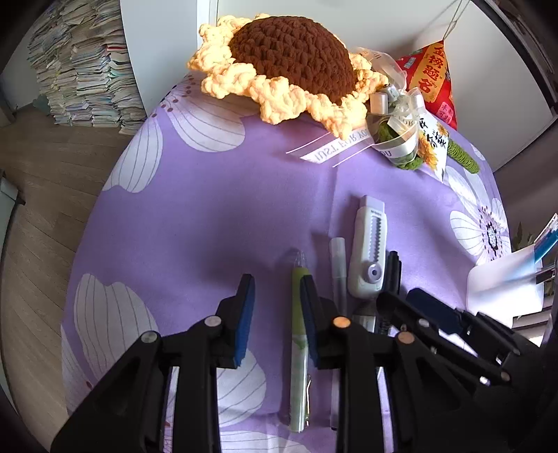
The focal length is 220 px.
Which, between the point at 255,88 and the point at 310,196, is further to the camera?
the point at 310,196

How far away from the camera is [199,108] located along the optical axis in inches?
6.80

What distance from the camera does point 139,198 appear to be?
0.442ft

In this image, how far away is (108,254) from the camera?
116mm

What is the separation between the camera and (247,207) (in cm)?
14.9

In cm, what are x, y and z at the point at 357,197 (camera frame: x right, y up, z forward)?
(6.4, 2.5, 16.9)

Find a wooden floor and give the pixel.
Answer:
(38, 194)

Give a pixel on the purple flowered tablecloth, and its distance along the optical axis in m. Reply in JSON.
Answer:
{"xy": [195, 223], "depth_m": 0.138}

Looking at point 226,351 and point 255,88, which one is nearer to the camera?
point 226,351

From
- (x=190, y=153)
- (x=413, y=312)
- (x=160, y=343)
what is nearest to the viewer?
(x=160, y=343)

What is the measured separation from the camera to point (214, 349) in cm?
6.8

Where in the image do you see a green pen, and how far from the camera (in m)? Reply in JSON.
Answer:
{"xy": [299, 334], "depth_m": 0.122}

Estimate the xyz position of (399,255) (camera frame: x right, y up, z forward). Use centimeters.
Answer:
(10.0, -2.3, 16.0)

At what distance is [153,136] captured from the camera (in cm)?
15.4

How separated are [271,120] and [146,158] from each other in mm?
107

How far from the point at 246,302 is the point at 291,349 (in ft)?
0.18

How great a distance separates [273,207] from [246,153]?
5.2 centimetres

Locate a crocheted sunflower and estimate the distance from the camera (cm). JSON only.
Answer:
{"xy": [289, 66], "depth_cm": 13.5}

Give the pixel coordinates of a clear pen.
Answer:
(338,264)

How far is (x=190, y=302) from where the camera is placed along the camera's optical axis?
0.12 meters

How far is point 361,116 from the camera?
0.580ft

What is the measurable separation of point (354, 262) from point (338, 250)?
0.01 m
